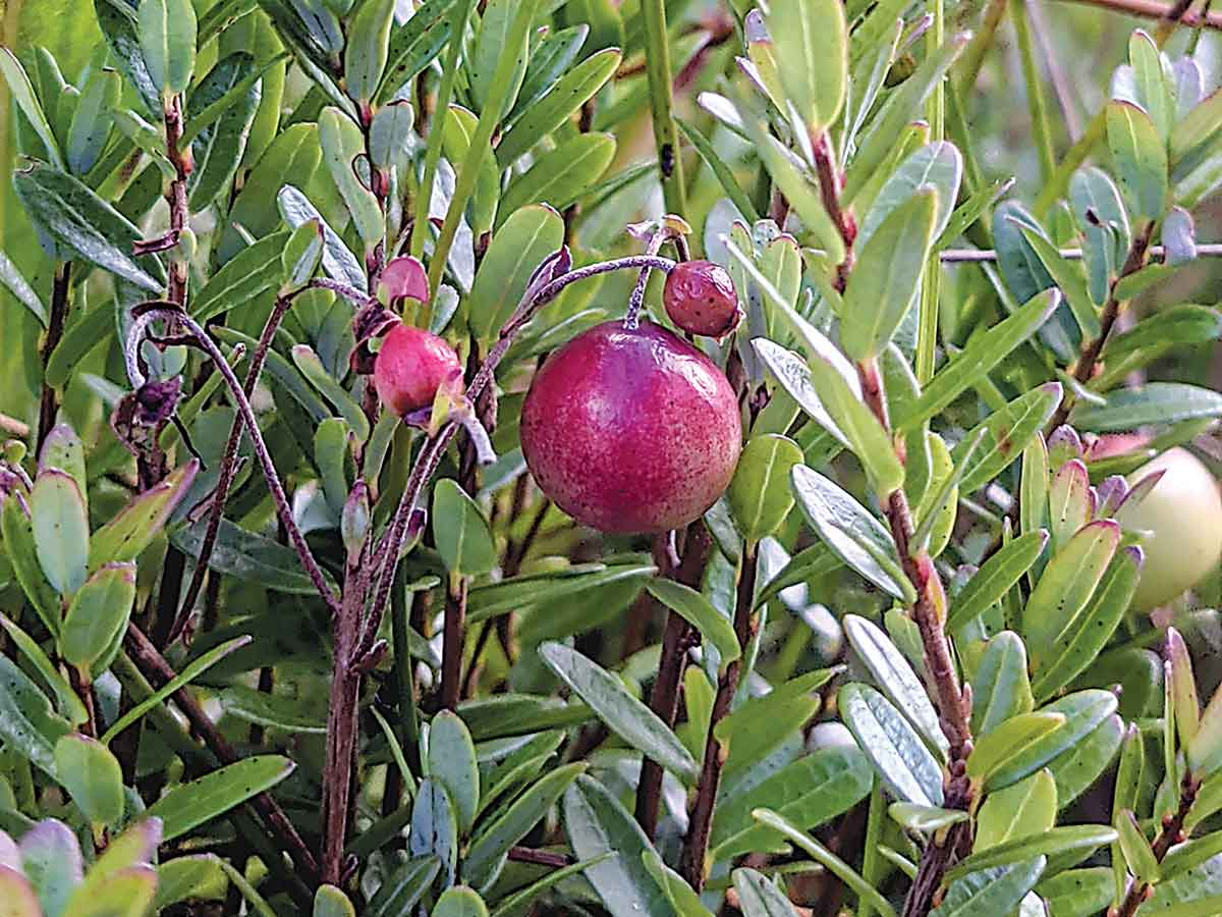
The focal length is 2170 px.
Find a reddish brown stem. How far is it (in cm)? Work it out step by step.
Location: (713, 745)
Edges: (690, 884), (754, 546)
Size in the image = √((754 - 690)² + (884 - 546)²) = 344 px
Actual size ≈ 2.4 cm
Depth = focal length × actual size / size in the image = 2170 × 2.4 / 344 = 15.1 cm
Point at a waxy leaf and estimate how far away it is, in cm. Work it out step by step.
Location: (618, 708)
Edges: (544, 643), (695, 775)
Size in the image = √((695 - 544)² + (775 - 643)²) = 201 px
Actual size ≈ 1.3 cm
Depth = focal length × actual size / size in the image = 2170 × 1.3 / 201 = 14.0 cm
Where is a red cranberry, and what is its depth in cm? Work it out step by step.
Location: (630, 429)
Edges: (528, 392), (735, 464)
Size in the image = √((735 - 528)² + (464 - 392)²) = 219 px
Actual size ≈ 1.4 cm
Depth = focal length × actual size / size in the image = 2170 × 1.4 / 219 = 13.9 cm
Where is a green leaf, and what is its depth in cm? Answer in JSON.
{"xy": [887, 276], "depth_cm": 11.6}
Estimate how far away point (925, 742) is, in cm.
13.0
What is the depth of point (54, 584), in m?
0.13
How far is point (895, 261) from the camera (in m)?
0.12
